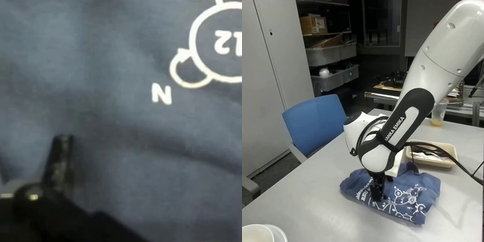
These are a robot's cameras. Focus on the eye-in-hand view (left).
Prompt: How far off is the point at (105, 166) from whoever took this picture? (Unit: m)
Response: The distance between the lens and the point at (105, 166) is 0.159 m.

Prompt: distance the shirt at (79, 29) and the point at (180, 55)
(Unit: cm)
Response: The point at (180, 55) lies at a distance from the shirt at (79, 29) of about 3.8 cm.

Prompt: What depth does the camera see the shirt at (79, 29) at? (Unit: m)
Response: In camera coordinates, the shirt at (79, 29) has a depth of 0.155 m.

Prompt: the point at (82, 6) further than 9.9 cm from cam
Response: yes

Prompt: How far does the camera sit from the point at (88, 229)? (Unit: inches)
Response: The point at (88, 229) lies at roughly 3.7 in from the camera.

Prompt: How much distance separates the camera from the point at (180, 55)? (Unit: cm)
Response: The z-distance from the camera to the point at (180, 55) is 15.2 cm.

